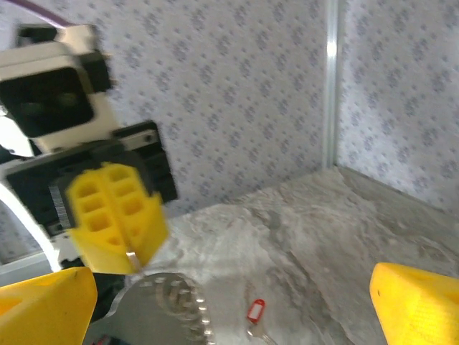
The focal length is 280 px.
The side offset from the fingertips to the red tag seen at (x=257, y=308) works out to 0.05 m right.
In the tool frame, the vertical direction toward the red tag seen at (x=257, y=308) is down.
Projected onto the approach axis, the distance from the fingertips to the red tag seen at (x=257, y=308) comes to 0.27 m.
